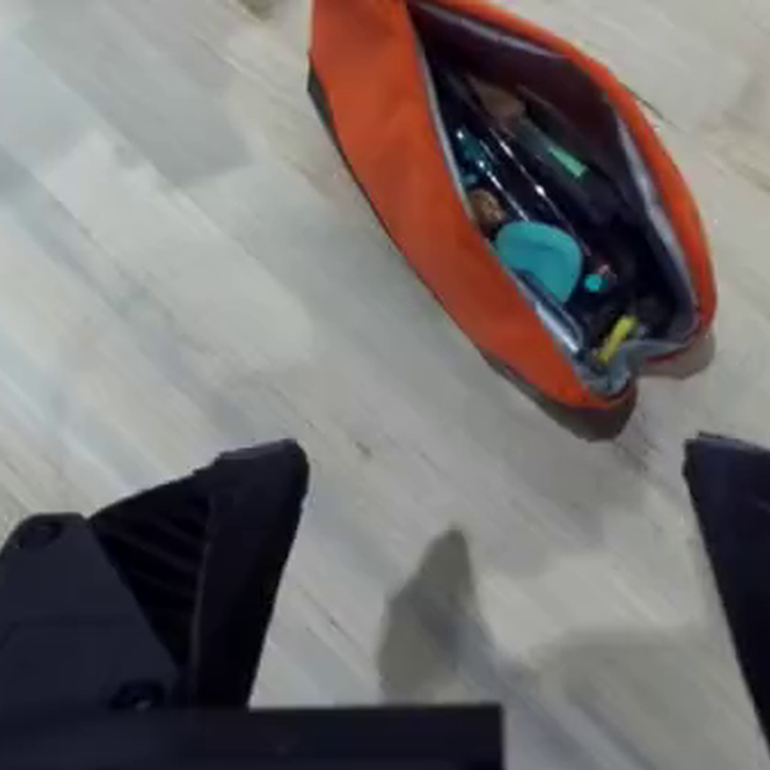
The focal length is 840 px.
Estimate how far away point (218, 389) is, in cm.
38.9
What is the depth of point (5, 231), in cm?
41.6
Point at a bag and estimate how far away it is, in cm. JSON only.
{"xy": [515, 193], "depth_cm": 35.8}
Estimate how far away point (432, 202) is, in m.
0.31
